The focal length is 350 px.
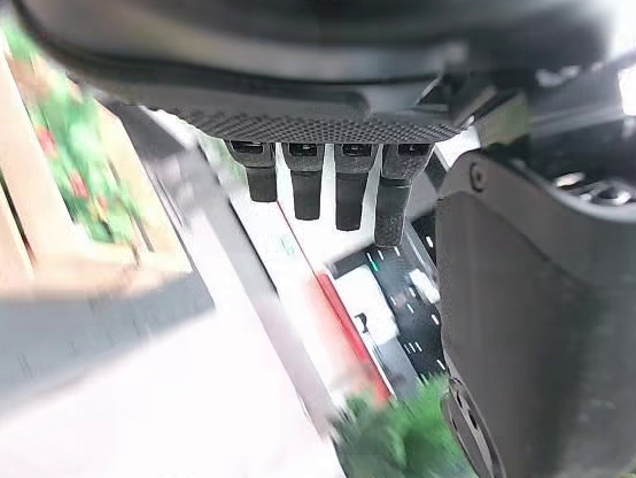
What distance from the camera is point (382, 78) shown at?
52 mm

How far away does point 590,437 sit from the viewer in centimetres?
6.7

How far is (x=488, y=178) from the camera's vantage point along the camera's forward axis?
0.066 metres

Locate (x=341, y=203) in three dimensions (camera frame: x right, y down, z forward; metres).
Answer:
(0.012, -0.019, 0.181)

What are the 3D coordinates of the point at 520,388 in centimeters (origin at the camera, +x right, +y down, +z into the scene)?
(4.2, 3.1, 7.2)

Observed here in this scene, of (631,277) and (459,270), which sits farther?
(459,270)

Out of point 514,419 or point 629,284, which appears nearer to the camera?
point 629,284

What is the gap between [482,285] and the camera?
73 millimetres

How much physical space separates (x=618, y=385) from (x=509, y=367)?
18 mm

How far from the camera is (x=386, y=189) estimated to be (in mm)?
159

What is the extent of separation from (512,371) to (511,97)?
54 mm

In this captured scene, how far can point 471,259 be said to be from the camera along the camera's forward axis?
7.6cm

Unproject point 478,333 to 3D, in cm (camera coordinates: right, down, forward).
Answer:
(3.7, 2.2, 8.0)

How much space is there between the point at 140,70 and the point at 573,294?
7.4 cm

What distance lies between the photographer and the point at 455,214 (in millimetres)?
79

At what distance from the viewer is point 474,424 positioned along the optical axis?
0.094 meters

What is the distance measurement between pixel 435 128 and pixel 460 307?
1.72 inches

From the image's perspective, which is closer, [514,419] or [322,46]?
[322,46]

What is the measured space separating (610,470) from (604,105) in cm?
7.9

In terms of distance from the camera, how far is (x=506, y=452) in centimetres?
8.3
